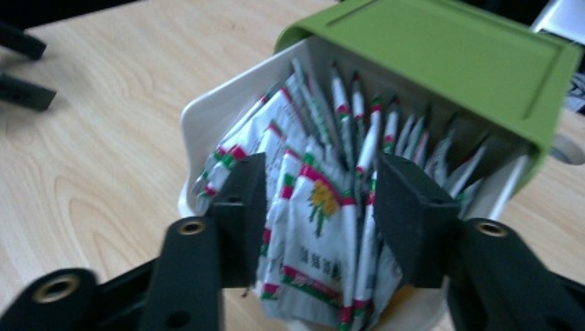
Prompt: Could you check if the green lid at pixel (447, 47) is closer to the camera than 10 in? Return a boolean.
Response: True

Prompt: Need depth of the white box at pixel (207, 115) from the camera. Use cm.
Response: Depth: 15.7 cm.

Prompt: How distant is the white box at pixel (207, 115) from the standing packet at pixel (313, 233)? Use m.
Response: 0.082 m or so.

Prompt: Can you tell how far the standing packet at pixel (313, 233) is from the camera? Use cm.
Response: Around 14.6 cm.

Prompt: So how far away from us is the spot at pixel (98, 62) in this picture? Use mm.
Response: I'd say 343 mm.

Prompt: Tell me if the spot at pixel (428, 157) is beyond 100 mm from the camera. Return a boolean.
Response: True

